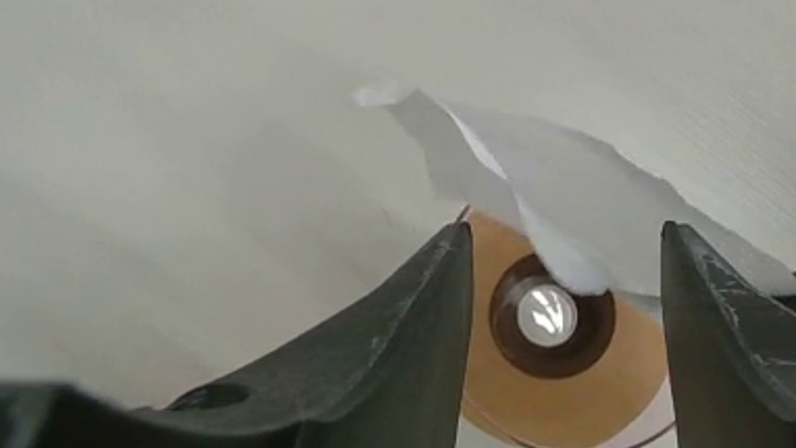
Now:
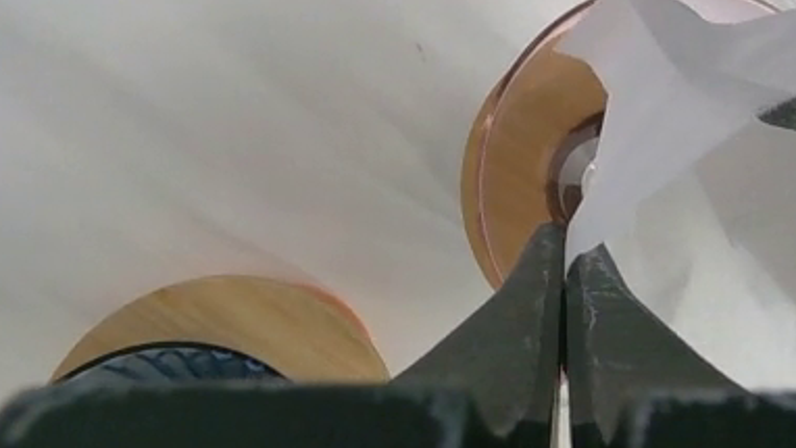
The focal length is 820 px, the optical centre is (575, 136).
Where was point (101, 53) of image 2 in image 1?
[118, 228]
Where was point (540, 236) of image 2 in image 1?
on the gripper
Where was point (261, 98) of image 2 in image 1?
[252, 263]
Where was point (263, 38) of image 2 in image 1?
[256, 212]
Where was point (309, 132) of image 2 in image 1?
[292, 289]
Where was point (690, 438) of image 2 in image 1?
on the gripper
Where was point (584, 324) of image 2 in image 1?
on the gripper
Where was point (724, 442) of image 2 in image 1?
on the gripper
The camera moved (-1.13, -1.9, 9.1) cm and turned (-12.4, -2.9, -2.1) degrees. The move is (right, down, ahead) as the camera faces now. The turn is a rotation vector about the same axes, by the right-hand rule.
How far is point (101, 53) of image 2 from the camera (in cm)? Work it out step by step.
Same point in image 1: (118, 228)
Lens distortion: small
Corrected for the turn = (118, 228) rotated by (12.4, 2.9, 2.1) degrees = (171, 34)
Parallax in x = 171 - 101 = 70 px
Pixels from centre = 171 - 575 = -404 px
Depth = (focal length * move right - pixels from centre * move ahead) / parallax = (820 * (-1.13) - (-404) * 9.1) / 70 = (-926.6 - (-3676.4)) / 70 = 2749.8 / 70 = 39.3 cm
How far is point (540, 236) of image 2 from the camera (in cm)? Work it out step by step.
Same point in image 1: it moves with the camera, so can't triangulate
Estimated depth ~ 13.7 cm
